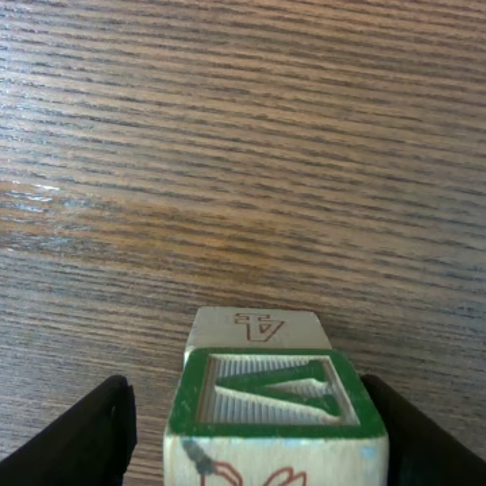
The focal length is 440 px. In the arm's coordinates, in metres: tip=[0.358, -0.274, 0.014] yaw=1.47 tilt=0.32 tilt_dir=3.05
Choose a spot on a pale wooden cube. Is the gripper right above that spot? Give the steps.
Pale wooden cube: pixel (277, 425)
Where the gripper would land: (243, 357)
Offset right in the image: about 0.005 m
Offset up in the image: about 0.013 m, after correcting for the viewing angle (in raw pixels, the point is below the landing spot)
Image right, in the arm's axes = (cos(yaw), sin(yaw)) = (cos(1.47), sin(1.47)) = (0.101, 0.995)
Image up, in the arm's axes = (-sin(yaw), cos(yaw)) = (-0.995, 0.101)
Move = offset right * image right + offset up * image up = 0.005 * (0.101, 0.995) + 0.013 * (-0.995, 0.101) = (-0.012, 0.006) m
New position = tip + move = (0.358, -0.274) + (-0.012, 0.006) = (0.346, -0.268) m
Distance to move = sqrt((-0.012)^2 + 0.006^2) = 0.013 m
Lined up (within 0.02 m)? 0.013 < 0.02, so yes
